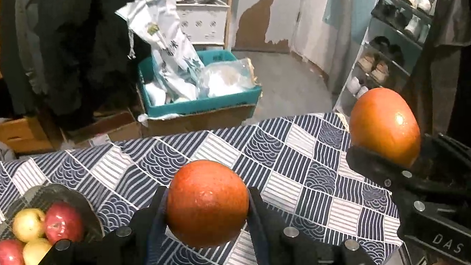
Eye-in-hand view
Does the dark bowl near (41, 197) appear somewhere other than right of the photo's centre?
yes

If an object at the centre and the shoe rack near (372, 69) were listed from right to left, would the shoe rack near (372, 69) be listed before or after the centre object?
before

